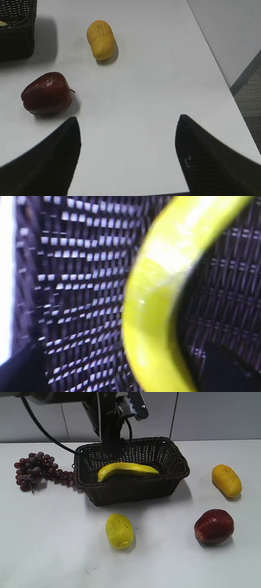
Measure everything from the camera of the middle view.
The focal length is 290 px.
1. please estimate depth for point (16, 389)
Use a full sentence.
The camera is separated from point (16, 389) by 9.2 cm.
2. Of point (1, 387) and point (32, 348), is the latter farther from the camera? Reply YES or NO.
YES
3. Estimate the distance that separates point (33, 354) and point (232, 361). Use a full sentence.
As the crow flies, point (33, 354) to point (232, 361) is 7.0 cm.
4. Find the real distance, not the image one, between point (1, 387) and point (28, 390). Use a full sentence.
The distance separating point (1, 387) and point (28, 390) is roughly 2.0 cm.
5. I'd like the distance from the camera to point (232, 361). Use a full sentence.
The camera is separated from point (232, 361) by 10.0 cm.
